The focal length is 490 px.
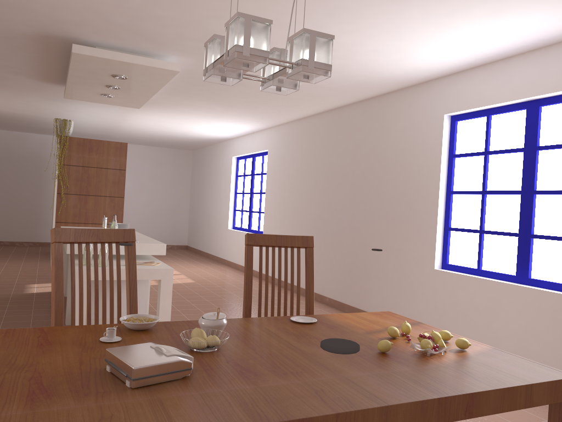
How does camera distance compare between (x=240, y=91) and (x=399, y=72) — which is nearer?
(x=399, y=72)

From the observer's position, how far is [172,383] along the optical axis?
3.92ft

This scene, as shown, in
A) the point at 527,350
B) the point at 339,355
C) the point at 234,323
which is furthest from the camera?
the point at 527,350

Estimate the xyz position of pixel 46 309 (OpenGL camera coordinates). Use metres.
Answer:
(-2.42, -1.01, -5.02)

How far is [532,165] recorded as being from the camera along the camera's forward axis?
375 cm

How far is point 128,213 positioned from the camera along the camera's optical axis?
461 inches

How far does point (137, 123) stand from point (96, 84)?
339cm

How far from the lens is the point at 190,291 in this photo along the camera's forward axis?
21.4ft

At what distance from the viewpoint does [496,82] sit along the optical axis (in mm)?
3988

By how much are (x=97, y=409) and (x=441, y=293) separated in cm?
387

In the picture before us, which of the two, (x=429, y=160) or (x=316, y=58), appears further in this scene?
(x=429, y=160)

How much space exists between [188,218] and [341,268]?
7.14 meters

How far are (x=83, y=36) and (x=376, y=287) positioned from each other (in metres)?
3.72

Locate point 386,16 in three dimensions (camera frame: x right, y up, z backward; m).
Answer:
(0.70, 1.29, -3.23)

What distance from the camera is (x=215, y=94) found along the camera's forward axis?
5854mm

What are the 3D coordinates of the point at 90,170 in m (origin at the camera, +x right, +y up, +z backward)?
(-2.71, 0.58, -6.90)

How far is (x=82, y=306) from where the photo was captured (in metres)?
1.87

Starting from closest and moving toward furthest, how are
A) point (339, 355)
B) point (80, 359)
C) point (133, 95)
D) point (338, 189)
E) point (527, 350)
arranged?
point (80, 359) < point (339, 355) < point (527, 350) < point (133, 95) < point (338, 189)

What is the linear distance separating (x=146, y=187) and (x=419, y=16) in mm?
9649

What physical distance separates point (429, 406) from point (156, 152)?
11440 mm

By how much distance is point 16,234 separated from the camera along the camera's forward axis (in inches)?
421

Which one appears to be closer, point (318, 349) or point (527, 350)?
point (318, 349)

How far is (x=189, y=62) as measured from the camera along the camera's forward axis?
180 inches
